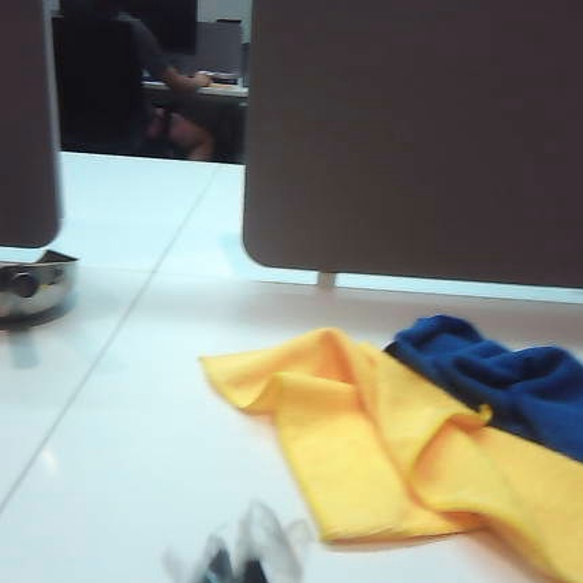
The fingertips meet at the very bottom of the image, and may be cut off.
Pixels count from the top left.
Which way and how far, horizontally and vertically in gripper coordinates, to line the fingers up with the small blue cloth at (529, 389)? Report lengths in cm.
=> right by 18.2 cm; down by 18.6 cm
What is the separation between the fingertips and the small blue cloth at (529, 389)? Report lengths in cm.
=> roughly 41.5 cm
